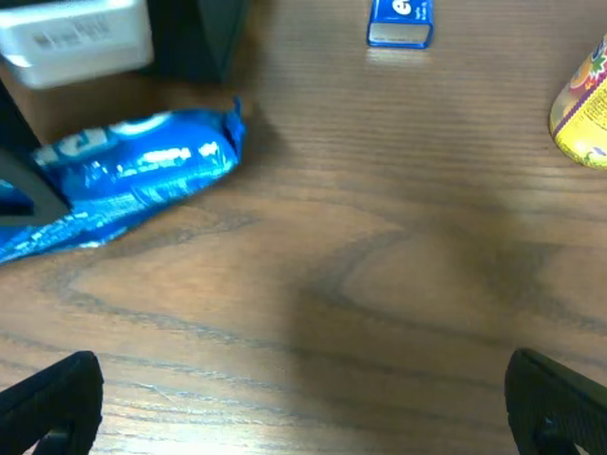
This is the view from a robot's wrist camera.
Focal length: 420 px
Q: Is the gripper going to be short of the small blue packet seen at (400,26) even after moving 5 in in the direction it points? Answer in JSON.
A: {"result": true}
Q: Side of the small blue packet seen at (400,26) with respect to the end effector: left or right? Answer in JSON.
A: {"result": "right"}
